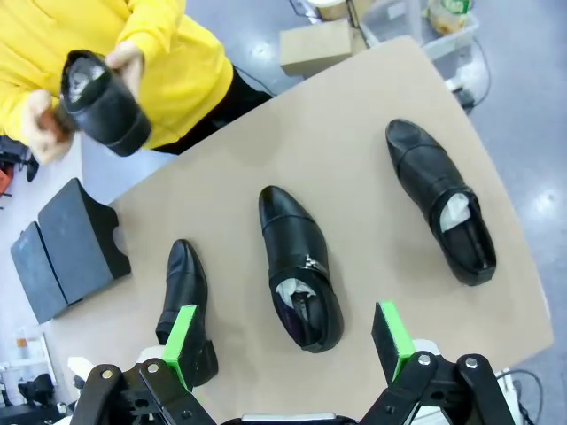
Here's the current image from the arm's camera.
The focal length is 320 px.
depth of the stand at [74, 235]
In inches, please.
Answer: 24.5 inches
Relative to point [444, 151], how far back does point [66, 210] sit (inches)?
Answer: 7.4 inches
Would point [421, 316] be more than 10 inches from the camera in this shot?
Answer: yes
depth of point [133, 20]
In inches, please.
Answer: 15.6 inches
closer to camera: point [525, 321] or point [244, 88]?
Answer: point [525, 321]
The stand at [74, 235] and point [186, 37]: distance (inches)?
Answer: 19.9 inches
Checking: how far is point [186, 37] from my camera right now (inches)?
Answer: 23.7 inches
